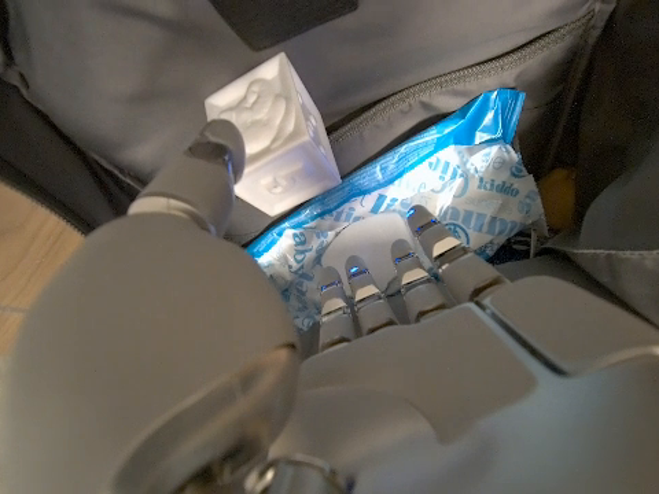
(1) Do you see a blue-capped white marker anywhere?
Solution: No.
(2) Locate the block and estimate the distance from the camera (cm). Write can't see it for anything that's not in the picture.
Solution: (269, 131), 15.3 cm
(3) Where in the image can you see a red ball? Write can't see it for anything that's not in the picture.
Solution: can't see it
(4) At which pixel can you see a blue packet, and how far away, in cm? Write can't see it for anything that's not in the picture.
Solution: (460, 192), 22.5 cm
